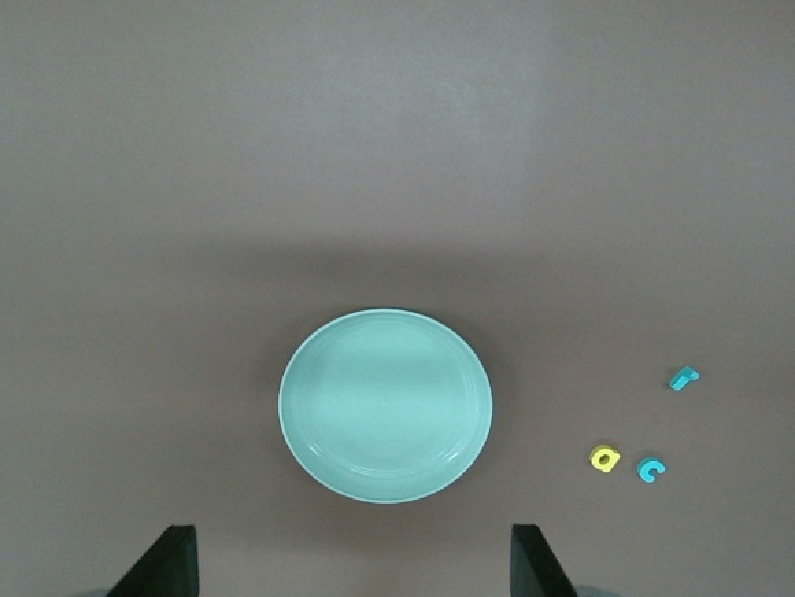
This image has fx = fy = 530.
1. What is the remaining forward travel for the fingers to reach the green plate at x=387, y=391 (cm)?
34.7 cm
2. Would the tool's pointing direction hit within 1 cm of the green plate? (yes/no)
No
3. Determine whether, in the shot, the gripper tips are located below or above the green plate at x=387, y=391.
Below
